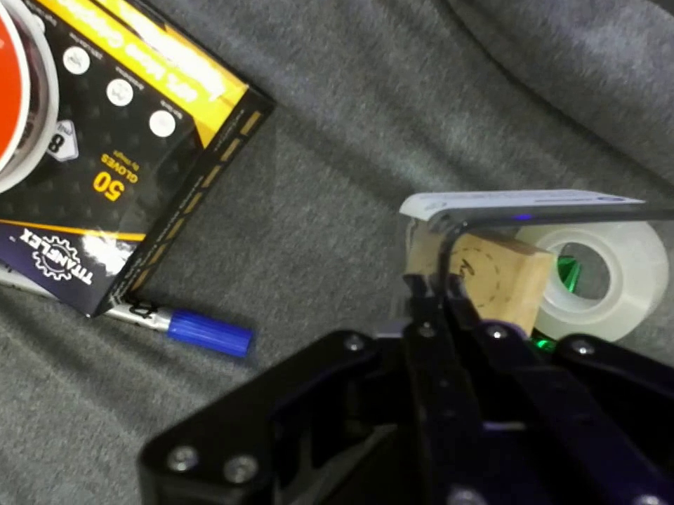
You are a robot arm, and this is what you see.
> What's the range from the camera to the tape roll at pixel x=638, y=281? No need to be exact. Don't use digits.
Two hundred nine millimetres
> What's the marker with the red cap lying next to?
The marker's cap is actually blue, and it's lying by the black and yellow glove box.
> Which object has the greater depth, the point at x=643, y=184 or the wooden block at pixel x=502, y=281?
The point at x=643, y=184
> Straight-line distance, the point at x=519, y=369 to the tape roll at pixel x=638, y=281? No need to be exact. Don't use digits.
One hundred thirty-seven millimetres
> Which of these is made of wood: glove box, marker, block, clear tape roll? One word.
Block
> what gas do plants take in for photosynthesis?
Carbon dioxide
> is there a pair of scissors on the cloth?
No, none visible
> Estimate how far the point at x=324, y=130 lies from the wooden block at pixel x=502, y=281 in the physical scene. No need to be exact. Don't use digits.
One hundred twenty-eight millimetres
